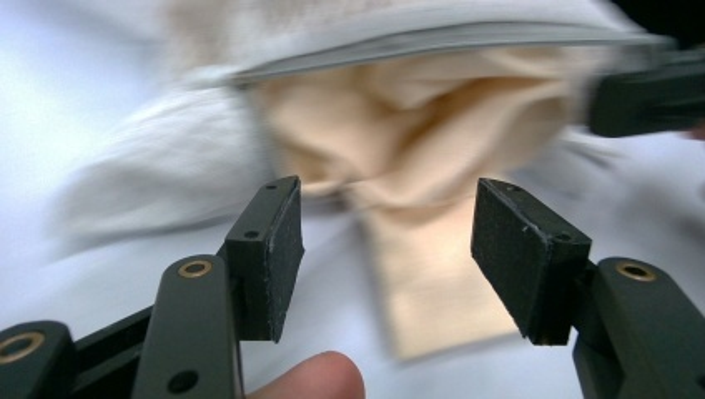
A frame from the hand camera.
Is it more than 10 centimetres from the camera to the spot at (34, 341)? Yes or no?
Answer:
No
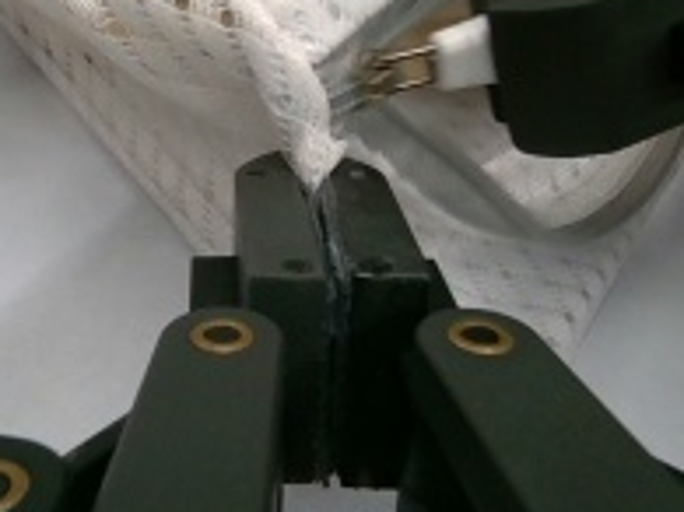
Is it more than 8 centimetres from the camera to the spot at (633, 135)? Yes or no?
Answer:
Yes
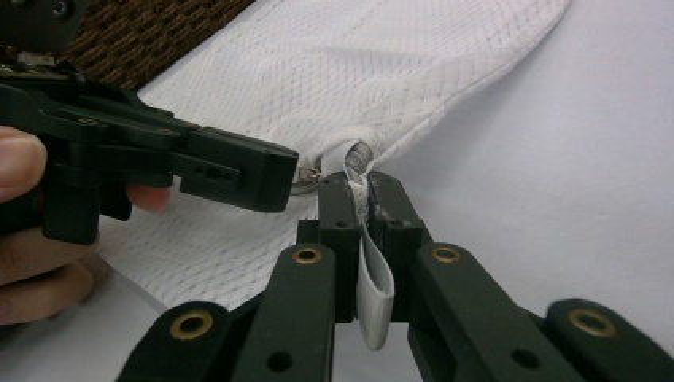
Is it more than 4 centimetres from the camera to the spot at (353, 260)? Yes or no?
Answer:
Yes
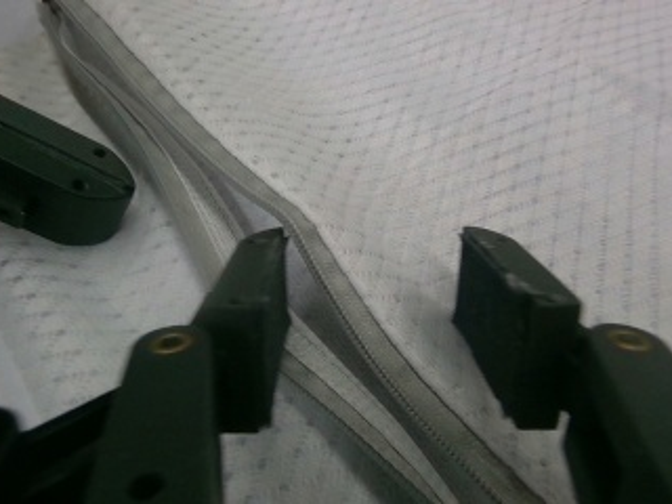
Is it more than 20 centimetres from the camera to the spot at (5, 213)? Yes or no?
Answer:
No
